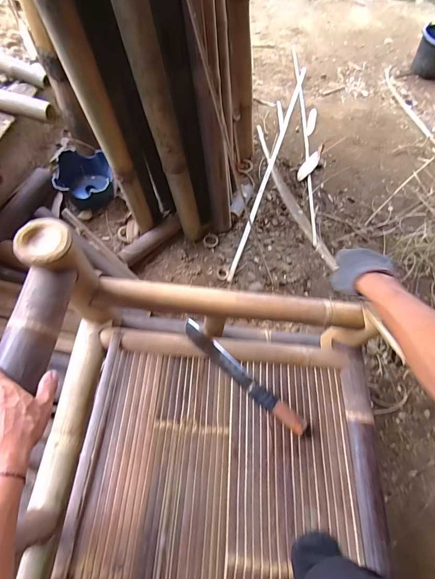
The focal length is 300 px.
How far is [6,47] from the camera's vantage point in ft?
4.258

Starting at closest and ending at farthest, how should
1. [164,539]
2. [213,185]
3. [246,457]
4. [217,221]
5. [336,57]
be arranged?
[164,539] → [246,457] → [213,185] → [217,221] → [336,57]

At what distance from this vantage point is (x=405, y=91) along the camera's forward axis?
1795 mm

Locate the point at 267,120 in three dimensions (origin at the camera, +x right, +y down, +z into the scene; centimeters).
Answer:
(26.0, -86.9, 156.3)

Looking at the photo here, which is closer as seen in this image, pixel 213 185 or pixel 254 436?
pixel 254 436

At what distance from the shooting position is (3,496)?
29.5 cm

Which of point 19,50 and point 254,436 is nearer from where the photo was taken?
point 254,436

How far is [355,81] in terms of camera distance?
5.893 feet

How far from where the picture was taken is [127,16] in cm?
60.1

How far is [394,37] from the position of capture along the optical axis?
2.020m

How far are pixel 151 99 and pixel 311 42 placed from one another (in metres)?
1.813

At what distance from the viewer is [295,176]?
1.427 meters

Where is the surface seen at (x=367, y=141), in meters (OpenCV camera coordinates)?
(0.777, -0.770, 1.575)

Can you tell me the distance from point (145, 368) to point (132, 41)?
2.307 feet

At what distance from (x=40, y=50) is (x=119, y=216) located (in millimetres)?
540

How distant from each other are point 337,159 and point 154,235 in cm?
99.3

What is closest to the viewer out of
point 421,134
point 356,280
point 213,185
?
point 356,280

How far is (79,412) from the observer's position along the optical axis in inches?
24.76

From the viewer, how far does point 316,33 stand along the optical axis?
1988mm

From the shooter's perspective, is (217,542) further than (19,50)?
No

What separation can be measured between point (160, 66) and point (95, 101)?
17.3 cm

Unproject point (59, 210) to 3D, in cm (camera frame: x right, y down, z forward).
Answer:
(-61.4, -30.5, 118.2)

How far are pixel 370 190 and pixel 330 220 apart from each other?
0.980 ft
